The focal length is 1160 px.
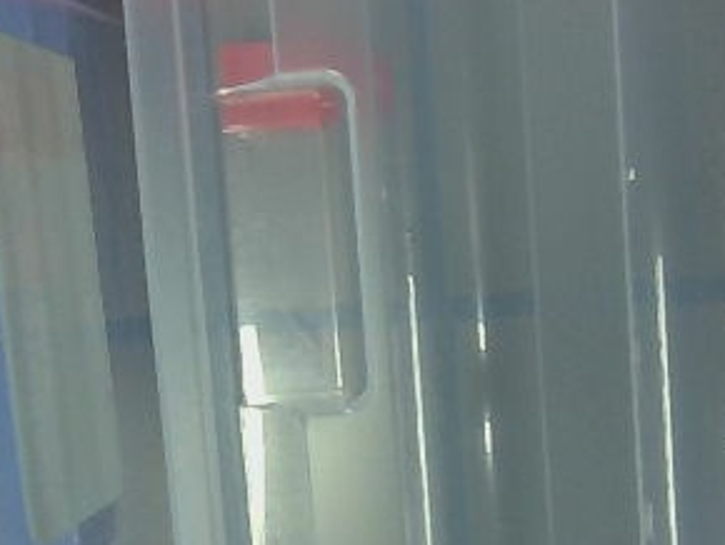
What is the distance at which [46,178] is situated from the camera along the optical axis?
1.188 feet

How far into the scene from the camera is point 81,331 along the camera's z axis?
0.378m

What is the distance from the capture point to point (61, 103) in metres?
0.380

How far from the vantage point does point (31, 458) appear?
1.085ft
